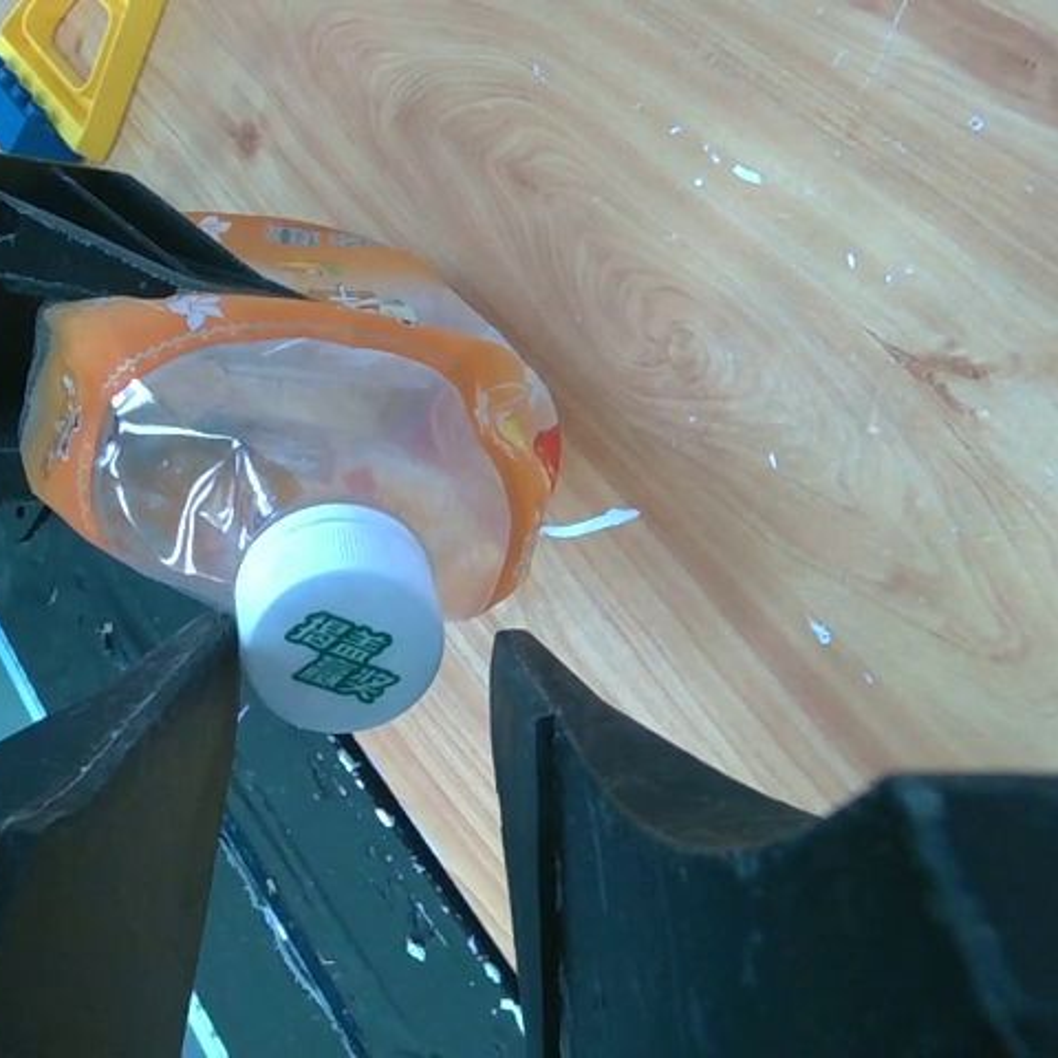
Measure the width of the white cap seen at <333, 589> from the image. In centimetres, please. Just the number. 2.8
What's the camera's distance to the white cap seen at <333, 589>? In centimetres, please. Just the number. 12.8
Camera-to-bottle seen at <294, 450> range? In centimetres, please. Just the number. 15.6
Next, the distance between the white cap seen at <333, 589> and the bottle seen at <294, 450>. In centimetres, please. Just the number. 3.6
